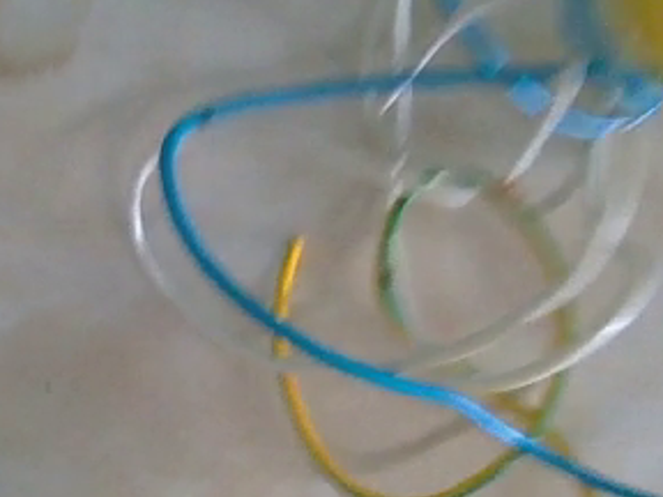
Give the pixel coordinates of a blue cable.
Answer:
[261,106]

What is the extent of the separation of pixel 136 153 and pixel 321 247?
1.23 inches

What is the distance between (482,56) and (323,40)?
0.025 metres

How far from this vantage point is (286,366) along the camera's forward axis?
134 millimetres

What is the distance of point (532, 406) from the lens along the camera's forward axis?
13.9cm

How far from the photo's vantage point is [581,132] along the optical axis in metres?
0.148

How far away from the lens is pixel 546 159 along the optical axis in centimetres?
14.6

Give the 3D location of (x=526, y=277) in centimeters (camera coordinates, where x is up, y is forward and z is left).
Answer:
(-0.4, 14.3, -2.9)

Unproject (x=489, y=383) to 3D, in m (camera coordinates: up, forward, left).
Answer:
(-0.020, 0.139, -0.023)

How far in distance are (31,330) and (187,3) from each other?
5.6 centimetres

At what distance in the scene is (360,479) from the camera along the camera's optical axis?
13.3 centimetres

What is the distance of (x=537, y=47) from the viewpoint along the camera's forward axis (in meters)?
0.149

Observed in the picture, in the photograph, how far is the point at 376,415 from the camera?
135mm

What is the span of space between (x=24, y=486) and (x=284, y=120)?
0.218ft

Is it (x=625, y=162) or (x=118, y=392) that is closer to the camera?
(x=118, y=392)

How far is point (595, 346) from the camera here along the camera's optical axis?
0.143m
